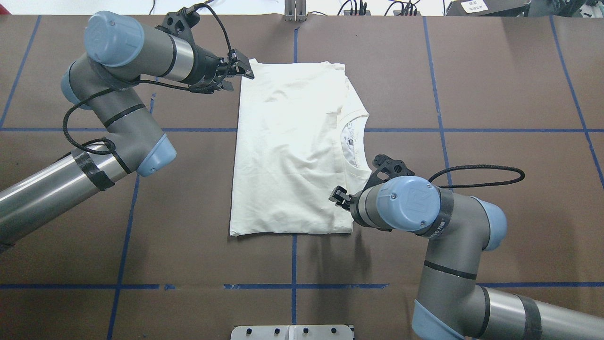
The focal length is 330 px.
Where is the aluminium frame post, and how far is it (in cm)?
(295, 10), 99.0 cm
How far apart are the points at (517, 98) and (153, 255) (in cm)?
105.6
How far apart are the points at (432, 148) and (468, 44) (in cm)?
38.1
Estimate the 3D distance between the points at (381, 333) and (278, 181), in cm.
41.8
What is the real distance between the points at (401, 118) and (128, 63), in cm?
68.2
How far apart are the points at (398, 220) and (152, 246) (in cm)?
60.5
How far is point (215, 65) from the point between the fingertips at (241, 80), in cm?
13.3
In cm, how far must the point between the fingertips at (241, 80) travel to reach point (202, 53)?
16.3
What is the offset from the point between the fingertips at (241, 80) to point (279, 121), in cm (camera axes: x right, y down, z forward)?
7.8, 7.6, 12.6
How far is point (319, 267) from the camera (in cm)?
76.8
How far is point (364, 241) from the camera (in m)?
0.79
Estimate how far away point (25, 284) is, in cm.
74.6
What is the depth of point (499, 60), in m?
0.98
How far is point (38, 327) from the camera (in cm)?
71.4
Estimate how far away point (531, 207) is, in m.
0.83
